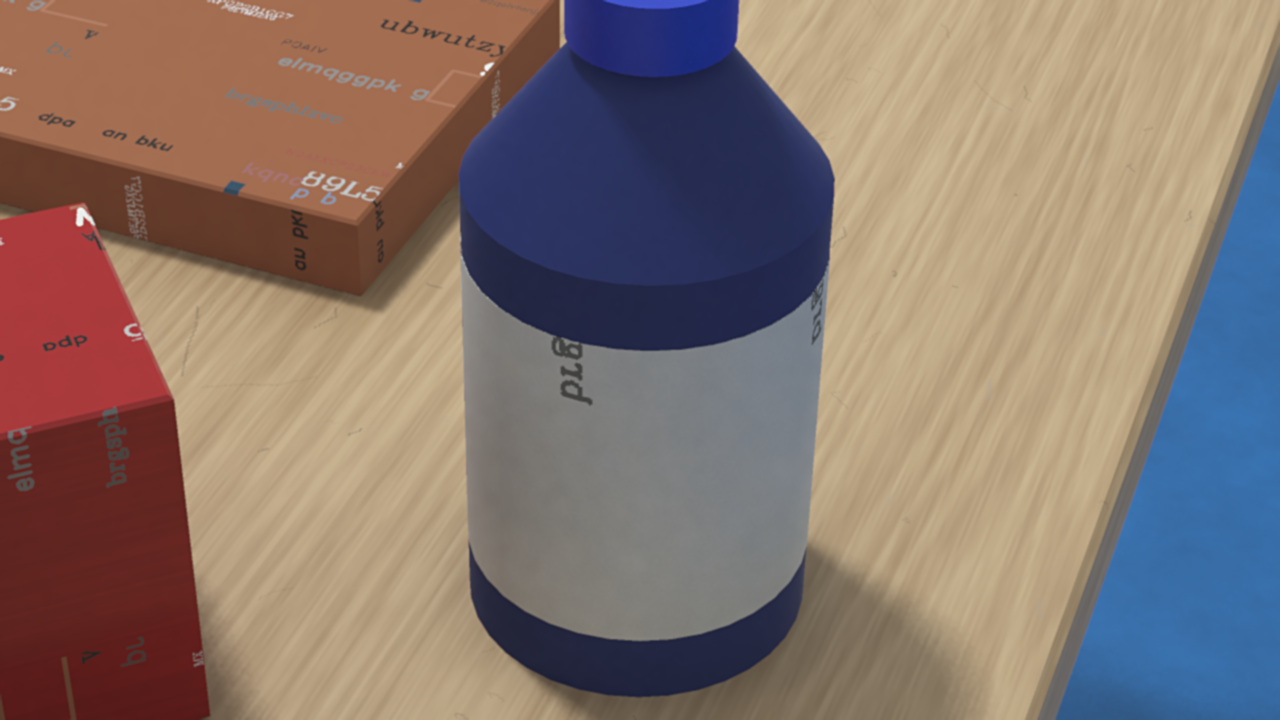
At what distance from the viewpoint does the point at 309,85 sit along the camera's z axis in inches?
24.64

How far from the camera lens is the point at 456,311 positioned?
58.9 centimetres

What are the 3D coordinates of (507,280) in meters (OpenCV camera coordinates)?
(-0.023, -0.014, 0.443)

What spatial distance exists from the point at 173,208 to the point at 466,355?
0.498 feet

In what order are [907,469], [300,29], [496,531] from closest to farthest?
[496,531] → [907,469] → [300,29]

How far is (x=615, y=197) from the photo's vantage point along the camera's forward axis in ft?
1.416

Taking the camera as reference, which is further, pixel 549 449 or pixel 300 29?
pixel 300 29

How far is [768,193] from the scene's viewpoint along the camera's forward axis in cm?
43.9

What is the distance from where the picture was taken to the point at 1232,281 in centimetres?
168.4

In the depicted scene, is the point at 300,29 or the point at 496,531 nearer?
the point at 496,531

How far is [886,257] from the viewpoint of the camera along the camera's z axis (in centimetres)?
60.9

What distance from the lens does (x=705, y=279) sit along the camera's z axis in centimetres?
43.3

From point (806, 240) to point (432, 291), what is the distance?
17.0 centimetres

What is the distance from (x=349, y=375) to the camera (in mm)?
569

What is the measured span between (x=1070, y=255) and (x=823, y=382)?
81 mm

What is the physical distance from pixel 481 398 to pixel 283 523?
8.0cm

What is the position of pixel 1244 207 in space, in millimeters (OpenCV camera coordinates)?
(415, -105, 1754)

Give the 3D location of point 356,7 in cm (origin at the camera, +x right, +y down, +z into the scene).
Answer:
(-7.3, -9.1, 65.7)

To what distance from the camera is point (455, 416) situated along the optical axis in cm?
55.8

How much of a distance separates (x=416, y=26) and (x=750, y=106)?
0.743ft

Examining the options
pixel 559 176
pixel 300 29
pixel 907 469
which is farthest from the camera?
pixel 300 29

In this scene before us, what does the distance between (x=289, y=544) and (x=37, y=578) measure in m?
0.083

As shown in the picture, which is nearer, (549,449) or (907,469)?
(549,449)
